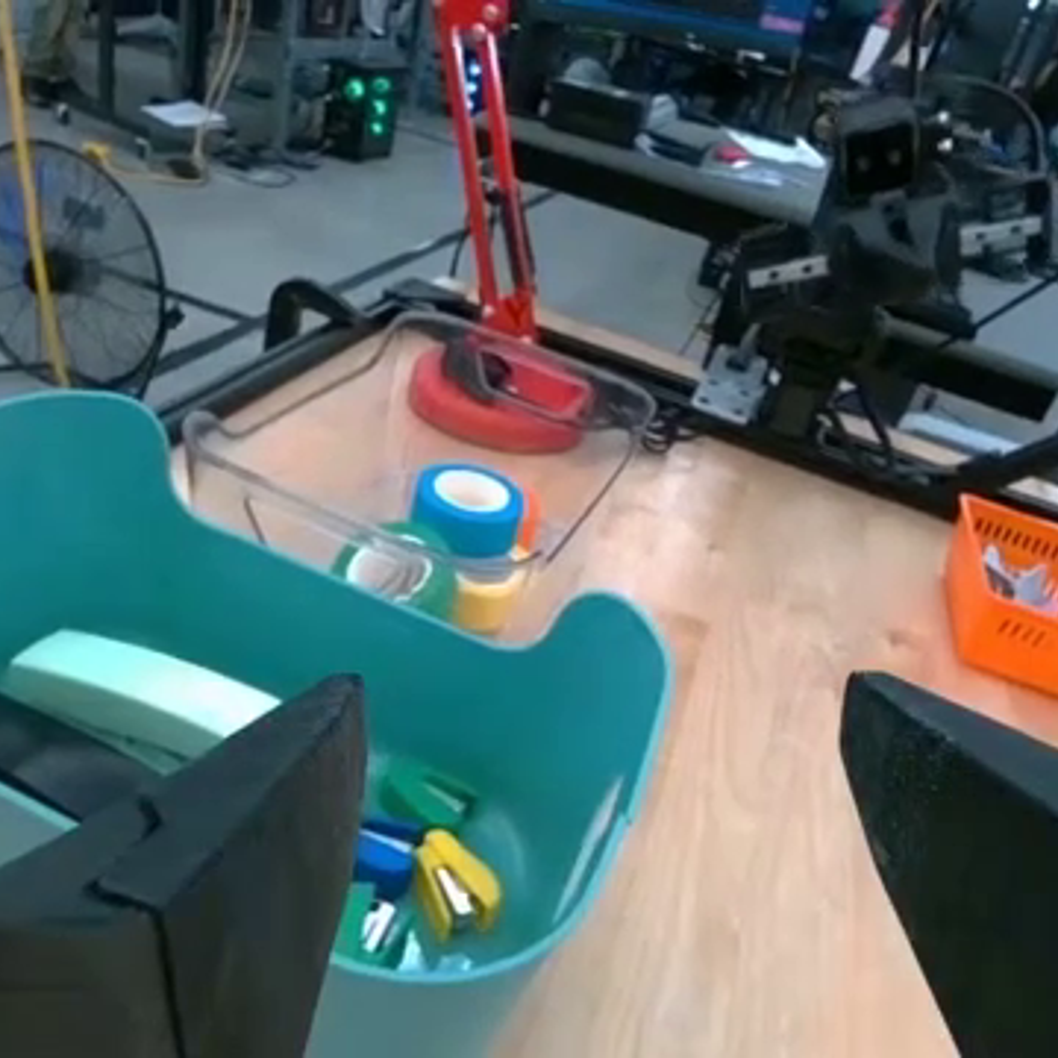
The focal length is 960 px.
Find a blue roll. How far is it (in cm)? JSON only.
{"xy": [468, 501], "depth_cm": 51.9}
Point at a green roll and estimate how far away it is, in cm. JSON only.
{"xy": [392, 574], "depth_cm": 38.6}
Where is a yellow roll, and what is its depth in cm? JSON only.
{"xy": [483, 598], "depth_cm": 48.9}
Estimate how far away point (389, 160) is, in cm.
504.8
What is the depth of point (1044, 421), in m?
1.03
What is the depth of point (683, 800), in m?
0.43
